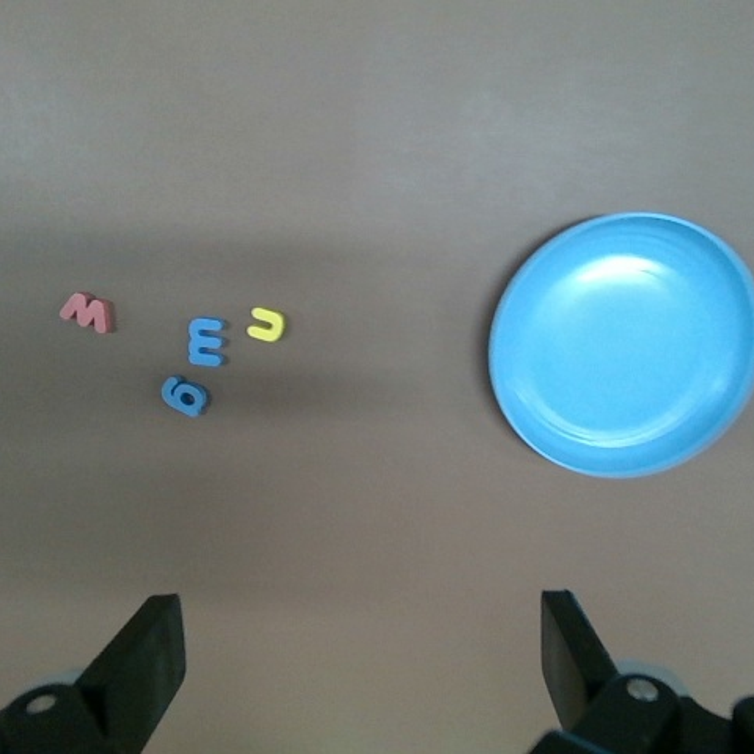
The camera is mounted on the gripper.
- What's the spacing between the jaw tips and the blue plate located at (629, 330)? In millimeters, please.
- around 355 mm
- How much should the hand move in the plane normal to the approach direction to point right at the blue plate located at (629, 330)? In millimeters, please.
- 182 mm right and 62 mm up
